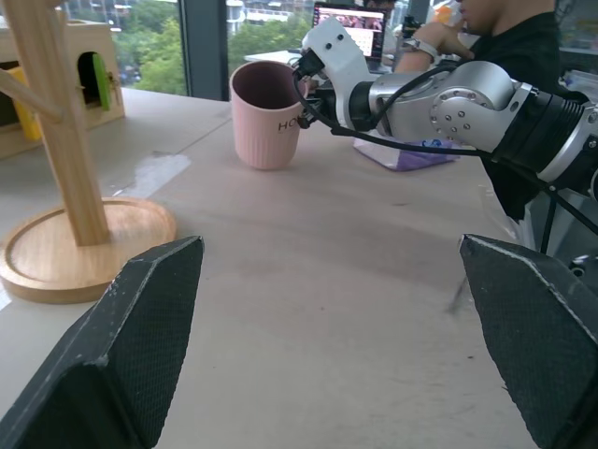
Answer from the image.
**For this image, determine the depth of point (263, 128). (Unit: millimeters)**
433 millimeters

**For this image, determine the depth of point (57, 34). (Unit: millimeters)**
230 millimeters

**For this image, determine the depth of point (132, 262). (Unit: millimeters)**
76 millimeters

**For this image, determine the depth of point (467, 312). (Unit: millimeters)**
275 millimeters

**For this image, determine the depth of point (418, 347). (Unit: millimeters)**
244 millimeters

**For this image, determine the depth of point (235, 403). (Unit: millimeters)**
201 millimeters

